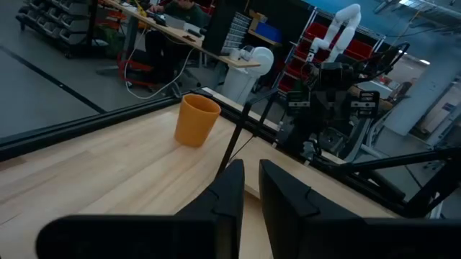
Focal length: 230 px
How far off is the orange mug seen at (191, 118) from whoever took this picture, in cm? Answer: 49.4 cm or so.
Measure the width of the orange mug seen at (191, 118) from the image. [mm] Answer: I'd put it at 76 mm.
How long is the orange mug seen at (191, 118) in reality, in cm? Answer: I'd put the orange mug seen at (191, 118) at 12.2 cm.
